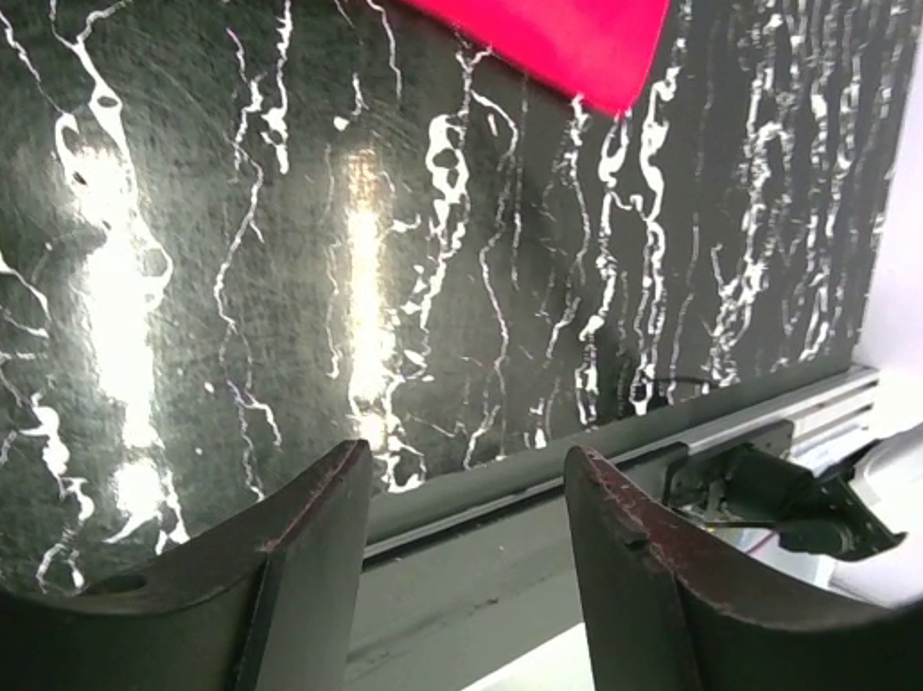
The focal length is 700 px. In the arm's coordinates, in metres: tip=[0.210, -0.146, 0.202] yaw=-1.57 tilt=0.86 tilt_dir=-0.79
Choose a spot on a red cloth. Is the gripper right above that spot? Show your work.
Red cloth: pixel (568, 2)
Going straight down, the gripper lands at: (174, 298)
Offset right in the picture ~ 0.204 m
Offset up in the picture ~ 0.134 m
Picture right, in the arm's axes = (cos(yaw), sin(yaw)) = (cos(-1.57), sin(-1.57)) = (0.001, -1.000)
Picture up, in the arm's axes = (-sin(yaw), cos(yaw)) = (1.000, 0.001)
Move = offset right * picture right + offset up * picture up = 0.204 * (0.001, -1.000) + 0.134 * (1.000, 0.001) = (0.134, -0.204) m
Target = tip + move = (0.210, -0.146) + (0.134, -0.204) = (0.344, -0.350) m
Length of the move = sqrt(0.134**2 + (-0.204)**2) = 0.244 m
Lined up (within 0.02 m)? 0.244 >= 0.02, so no
